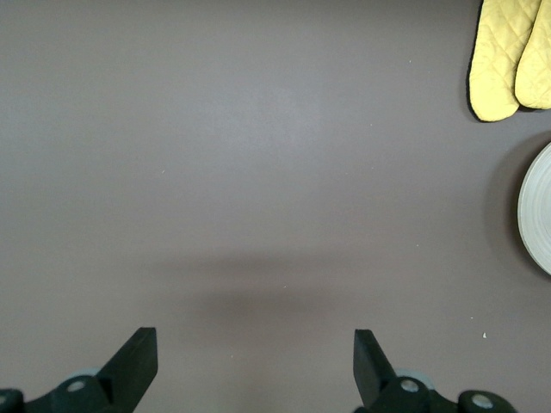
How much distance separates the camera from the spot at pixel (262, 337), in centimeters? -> about 61.1 centimeters
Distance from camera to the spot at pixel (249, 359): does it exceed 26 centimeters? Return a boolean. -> true
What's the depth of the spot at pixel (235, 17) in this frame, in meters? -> about 0.554 meters
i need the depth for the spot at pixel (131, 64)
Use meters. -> about 0.554 meters
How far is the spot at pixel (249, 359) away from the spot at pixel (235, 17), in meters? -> about 0.602 meters
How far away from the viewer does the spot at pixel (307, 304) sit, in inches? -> about 24.0 inches
